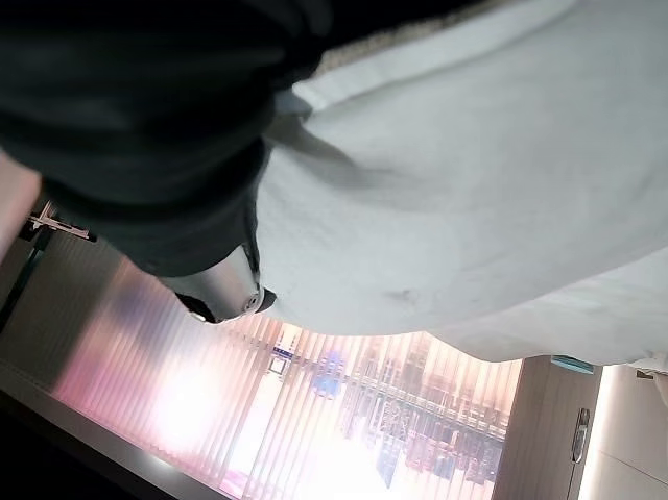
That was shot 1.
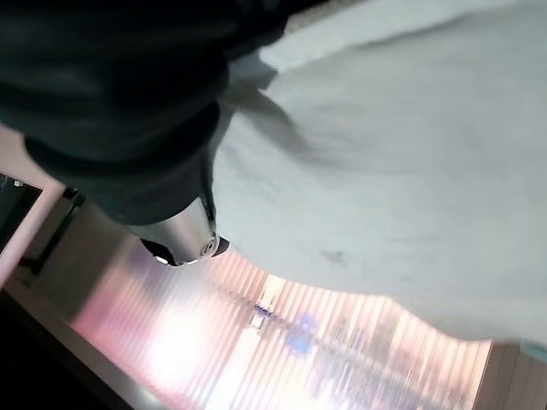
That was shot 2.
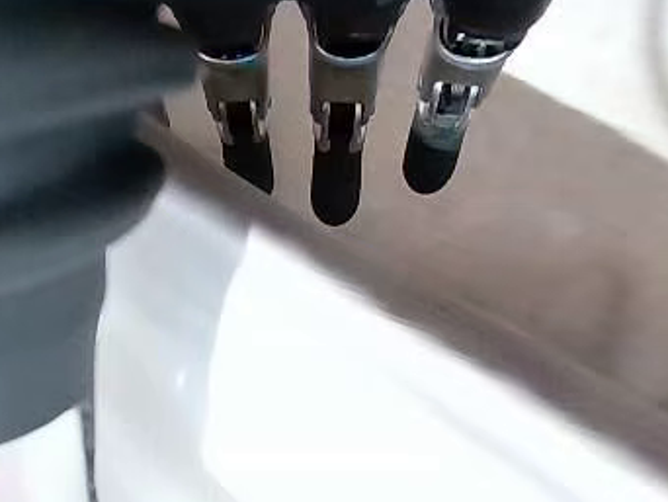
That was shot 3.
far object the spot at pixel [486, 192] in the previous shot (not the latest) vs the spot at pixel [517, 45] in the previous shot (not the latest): The spot at pixel [486, 192] in the previous shot (not the latest)
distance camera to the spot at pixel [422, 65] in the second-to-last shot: 0.079 metres
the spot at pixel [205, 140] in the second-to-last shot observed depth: 0.093 metres
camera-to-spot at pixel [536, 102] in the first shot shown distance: 0.081 metres
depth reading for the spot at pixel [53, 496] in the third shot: 0.090 metres
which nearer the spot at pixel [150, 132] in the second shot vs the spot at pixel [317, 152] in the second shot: The spot at pixel [150, 132] in the second shot
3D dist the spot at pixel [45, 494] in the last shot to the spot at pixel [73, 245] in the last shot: 0.047 metres
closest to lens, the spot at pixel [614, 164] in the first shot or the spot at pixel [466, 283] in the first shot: The spot at pixel [614, 164] in the first shot
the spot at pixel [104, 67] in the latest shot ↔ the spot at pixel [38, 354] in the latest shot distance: 0.036 metres
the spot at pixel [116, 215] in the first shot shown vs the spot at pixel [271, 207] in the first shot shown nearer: The spot at pixel [116, 215] in the first shot shown
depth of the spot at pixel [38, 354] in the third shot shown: 0.072 metres
